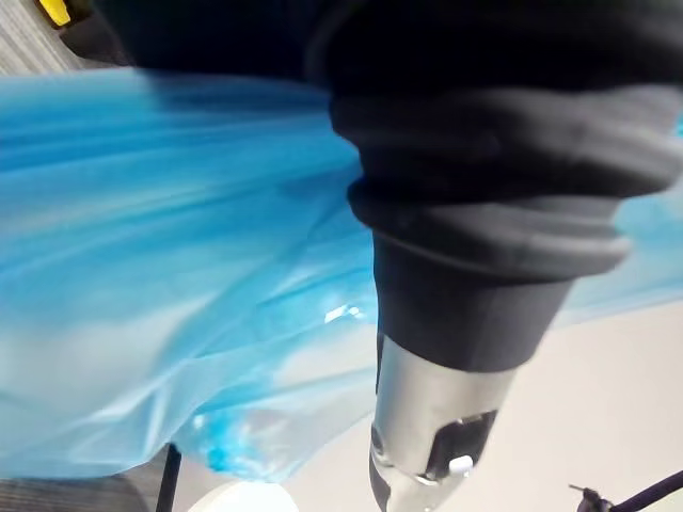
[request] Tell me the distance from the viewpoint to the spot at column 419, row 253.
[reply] Approximately 7.6 cm
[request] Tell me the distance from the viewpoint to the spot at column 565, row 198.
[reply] Approximately 7.5 cm
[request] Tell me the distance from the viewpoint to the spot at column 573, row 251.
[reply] Approximately 7.4 cm
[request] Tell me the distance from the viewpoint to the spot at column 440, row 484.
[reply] Approximately 10.2 cm
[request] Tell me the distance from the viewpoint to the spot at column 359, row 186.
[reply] Approximately 8.0 cm
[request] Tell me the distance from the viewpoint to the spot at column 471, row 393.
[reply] Approximately 9.0 cm
